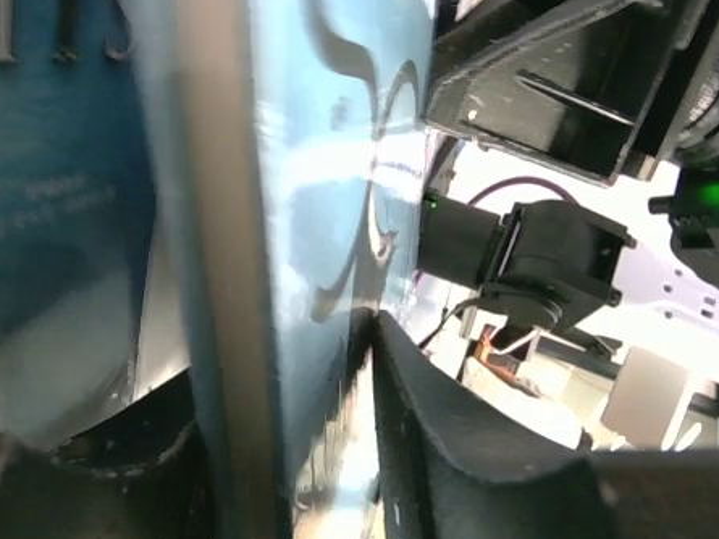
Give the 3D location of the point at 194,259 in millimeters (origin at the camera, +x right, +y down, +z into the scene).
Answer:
(-18, -1, 67)

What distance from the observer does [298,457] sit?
8.8 centimetres

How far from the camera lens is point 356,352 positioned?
0.124 metres

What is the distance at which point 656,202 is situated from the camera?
327 mm

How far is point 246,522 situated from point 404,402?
2.7cm

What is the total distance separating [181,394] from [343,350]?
0.029 metres

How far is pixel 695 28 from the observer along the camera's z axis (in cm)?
21.8

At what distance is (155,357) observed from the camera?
6.42 inches

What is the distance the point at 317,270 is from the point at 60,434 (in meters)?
0.084

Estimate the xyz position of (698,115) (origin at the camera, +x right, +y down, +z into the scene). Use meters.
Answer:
(0.136, -0.062, 0.258)

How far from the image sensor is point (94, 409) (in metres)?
0.143

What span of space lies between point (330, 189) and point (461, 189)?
0.522 meters

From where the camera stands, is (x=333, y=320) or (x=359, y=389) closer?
(x=333, y=320)

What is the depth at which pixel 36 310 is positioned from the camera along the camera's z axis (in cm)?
11.3

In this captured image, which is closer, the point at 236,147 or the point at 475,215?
the point at 236,147

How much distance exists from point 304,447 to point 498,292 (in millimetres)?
376

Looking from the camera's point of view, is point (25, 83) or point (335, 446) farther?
point (335, 446)

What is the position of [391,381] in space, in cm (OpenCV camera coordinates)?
(0.5, 1.8, 10.3)

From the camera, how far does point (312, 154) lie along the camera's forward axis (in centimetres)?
7.8

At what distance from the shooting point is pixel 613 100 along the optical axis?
0.218m

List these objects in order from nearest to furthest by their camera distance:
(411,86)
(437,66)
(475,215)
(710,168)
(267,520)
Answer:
(267,520)
(411,86)
(437,66)
(710,168)
(475,215)

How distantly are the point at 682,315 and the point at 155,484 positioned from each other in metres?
0.439

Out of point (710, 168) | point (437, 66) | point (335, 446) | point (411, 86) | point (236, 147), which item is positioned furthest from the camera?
point (710, 168)
